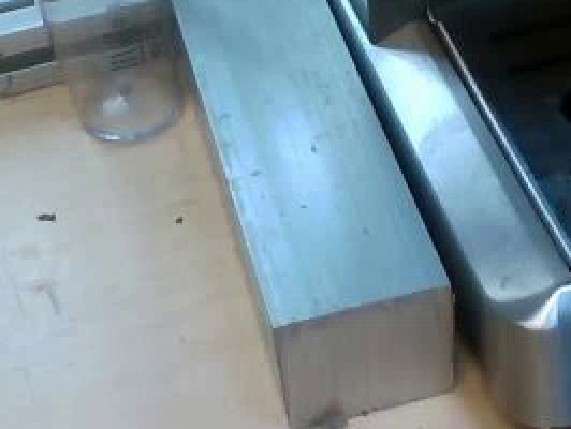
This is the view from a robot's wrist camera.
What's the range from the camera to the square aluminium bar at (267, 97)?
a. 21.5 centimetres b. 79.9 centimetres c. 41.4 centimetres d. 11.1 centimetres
c.
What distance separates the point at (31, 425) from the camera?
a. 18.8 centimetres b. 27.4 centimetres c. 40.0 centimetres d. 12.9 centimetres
c.
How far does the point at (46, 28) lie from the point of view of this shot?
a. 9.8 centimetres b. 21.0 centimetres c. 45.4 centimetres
c.
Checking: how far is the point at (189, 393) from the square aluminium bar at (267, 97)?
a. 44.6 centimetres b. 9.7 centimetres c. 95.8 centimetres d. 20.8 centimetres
b.
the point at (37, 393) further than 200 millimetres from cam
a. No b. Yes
b.
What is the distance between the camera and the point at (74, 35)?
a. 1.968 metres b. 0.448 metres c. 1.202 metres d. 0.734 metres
b.
